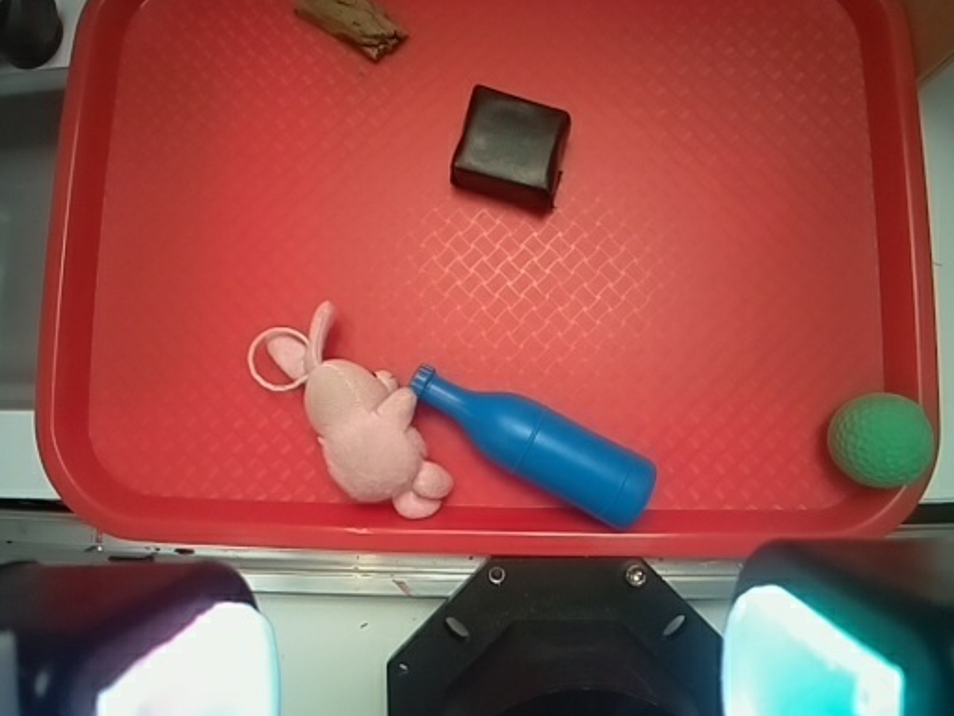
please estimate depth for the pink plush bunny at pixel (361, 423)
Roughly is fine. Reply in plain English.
That's 270 mm.
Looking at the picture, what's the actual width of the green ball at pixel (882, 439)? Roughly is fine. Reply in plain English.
That'd be about 43 mm.
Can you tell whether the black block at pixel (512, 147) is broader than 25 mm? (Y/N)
Y
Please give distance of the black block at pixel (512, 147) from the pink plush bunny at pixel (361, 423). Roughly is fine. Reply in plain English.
It comes to 143 mm.
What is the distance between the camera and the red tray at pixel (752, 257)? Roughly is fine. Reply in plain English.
It's roughly 291 mm from the lens.
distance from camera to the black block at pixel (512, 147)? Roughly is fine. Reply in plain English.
I'd say 282 mm.
